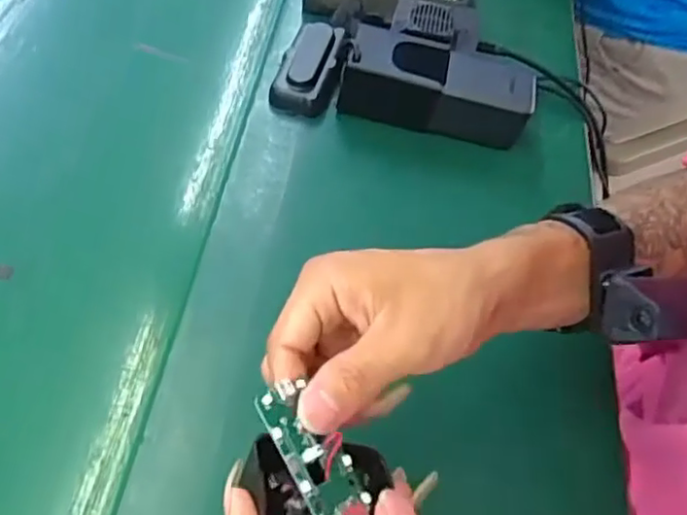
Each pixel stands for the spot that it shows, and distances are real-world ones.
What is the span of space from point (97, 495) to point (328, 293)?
213mm

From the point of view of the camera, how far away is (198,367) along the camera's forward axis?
0.424 metres

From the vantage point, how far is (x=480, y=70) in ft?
1.738

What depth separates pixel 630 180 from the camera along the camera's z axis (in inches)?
35.92

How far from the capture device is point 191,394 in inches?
16.34

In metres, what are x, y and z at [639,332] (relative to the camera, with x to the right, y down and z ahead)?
(0.138, 0.033, 0.325)

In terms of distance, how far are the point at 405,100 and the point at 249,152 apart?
13.9cm

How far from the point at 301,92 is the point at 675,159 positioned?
2.105 feet

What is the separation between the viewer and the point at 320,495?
258 mm

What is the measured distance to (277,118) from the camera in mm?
537

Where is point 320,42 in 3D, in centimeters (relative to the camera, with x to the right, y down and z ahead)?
(-2.5, -20.9, 58.0)

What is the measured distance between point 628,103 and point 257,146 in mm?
544

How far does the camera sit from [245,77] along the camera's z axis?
0.577 meters

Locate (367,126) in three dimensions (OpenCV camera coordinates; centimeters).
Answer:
(1.9, -11.9, 55.2)

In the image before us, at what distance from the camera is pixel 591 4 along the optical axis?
772 mm

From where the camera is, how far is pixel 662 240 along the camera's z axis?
386mm
